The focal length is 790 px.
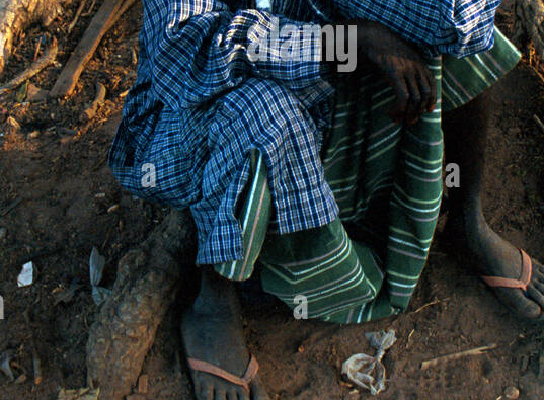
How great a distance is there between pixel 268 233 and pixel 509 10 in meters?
1.75

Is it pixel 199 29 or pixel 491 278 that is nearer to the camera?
pixel 199 29

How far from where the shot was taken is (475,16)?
87.9 inches

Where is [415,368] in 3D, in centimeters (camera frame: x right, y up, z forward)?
(49, -56, 274)

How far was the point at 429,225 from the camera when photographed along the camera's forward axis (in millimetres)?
2568

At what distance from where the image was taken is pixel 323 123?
8.07 ft

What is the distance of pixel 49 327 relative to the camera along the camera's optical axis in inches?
113

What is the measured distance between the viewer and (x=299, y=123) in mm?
2210

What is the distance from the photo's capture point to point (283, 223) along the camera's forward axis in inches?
89.8

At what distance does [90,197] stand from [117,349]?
0.76 metres

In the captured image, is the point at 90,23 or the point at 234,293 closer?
the point at 234,293

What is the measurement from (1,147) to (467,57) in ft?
6.73

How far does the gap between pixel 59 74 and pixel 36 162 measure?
579 mm

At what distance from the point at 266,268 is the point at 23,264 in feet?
3.39

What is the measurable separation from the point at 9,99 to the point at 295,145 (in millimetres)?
1911

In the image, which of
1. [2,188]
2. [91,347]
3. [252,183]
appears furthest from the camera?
[2,188]

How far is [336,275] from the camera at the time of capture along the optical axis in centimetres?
248

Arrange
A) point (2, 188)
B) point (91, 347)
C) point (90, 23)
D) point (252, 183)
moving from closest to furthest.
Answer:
point (252, 183)
point (91, 347)
point (2, 188)
point (90, 23)

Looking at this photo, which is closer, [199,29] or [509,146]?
[199,29]

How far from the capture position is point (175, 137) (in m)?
2.45

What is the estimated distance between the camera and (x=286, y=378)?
109 inches

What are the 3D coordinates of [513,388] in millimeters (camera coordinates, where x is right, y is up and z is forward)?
(792, -609, 2659)

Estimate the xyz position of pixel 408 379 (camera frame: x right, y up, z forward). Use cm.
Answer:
(46, -59, 272)
